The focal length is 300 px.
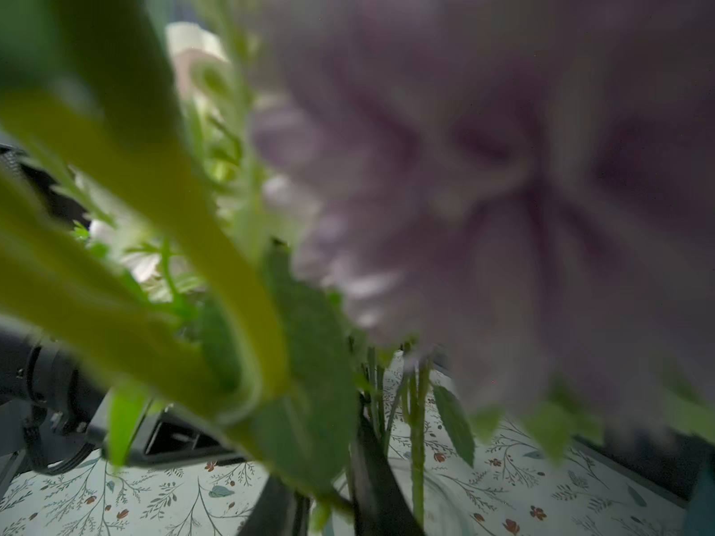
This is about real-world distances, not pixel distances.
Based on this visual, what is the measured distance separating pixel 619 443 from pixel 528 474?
6.24 inches

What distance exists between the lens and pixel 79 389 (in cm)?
13.6

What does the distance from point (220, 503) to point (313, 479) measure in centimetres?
41.4

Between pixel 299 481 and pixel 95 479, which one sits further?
pixel 95 479

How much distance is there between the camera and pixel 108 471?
39.9 cm

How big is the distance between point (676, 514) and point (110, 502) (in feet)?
2.189

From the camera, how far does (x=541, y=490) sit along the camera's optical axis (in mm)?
400

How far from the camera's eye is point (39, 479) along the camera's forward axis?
38.0 cm

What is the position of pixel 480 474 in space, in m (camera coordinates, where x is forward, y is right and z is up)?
(0.420, 0.160, -0.255)

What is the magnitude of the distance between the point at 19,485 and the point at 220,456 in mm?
522

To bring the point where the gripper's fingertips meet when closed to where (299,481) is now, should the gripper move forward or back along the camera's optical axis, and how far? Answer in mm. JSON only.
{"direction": "back", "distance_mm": 36}

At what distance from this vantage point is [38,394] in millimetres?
138

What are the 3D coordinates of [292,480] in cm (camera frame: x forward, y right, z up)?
(6.5, -1.4, -4.3)

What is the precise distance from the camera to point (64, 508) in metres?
0.347

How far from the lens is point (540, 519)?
0.365 meters

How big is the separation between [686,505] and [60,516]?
740mm

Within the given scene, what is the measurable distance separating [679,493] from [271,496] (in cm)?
59.6

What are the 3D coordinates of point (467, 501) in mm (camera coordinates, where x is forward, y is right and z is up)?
(381, 129, -263)

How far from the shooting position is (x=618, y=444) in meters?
0.471

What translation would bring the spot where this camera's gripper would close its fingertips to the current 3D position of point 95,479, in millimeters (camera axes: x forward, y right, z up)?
(291, -348, -223)

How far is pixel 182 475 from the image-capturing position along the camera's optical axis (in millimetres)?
398
